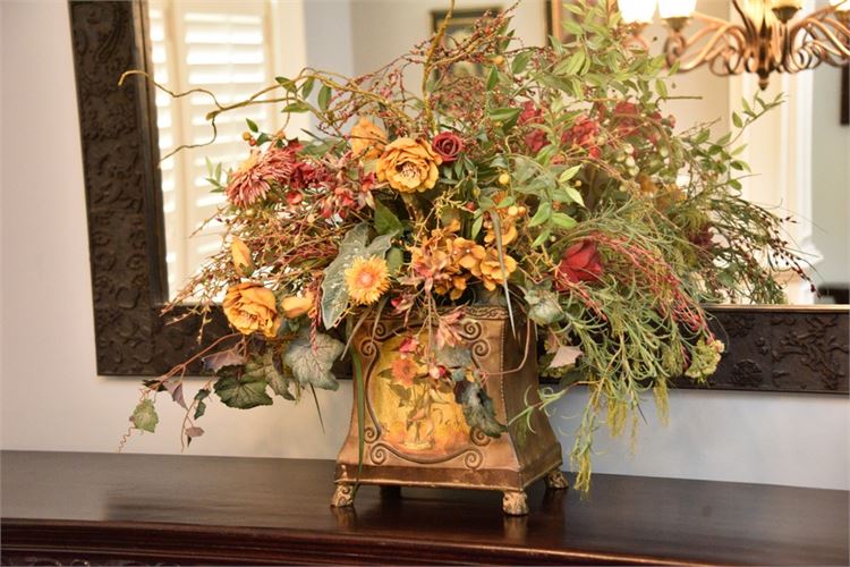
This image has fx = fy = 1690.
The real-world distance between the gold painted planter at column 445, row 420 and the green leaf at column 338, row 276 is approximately 0.24 meters.
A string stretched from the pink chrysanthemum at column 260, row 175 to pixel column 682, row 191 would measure 0.59 meters.
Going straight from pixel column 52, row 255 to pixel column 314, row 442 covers 0.53 meters.
